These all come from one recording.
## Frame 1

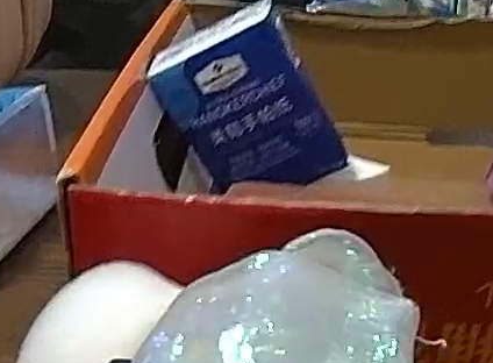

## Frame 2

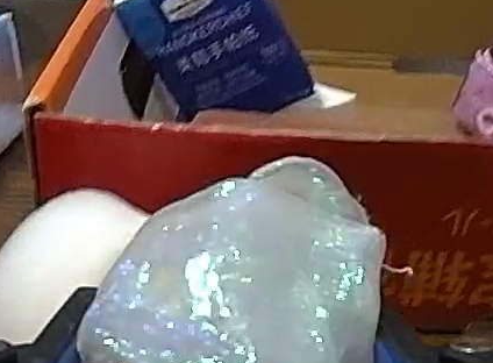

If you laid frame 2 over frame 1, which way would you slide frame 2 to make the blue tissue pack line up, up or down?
down
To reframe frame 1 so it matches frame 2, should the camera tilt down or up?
down
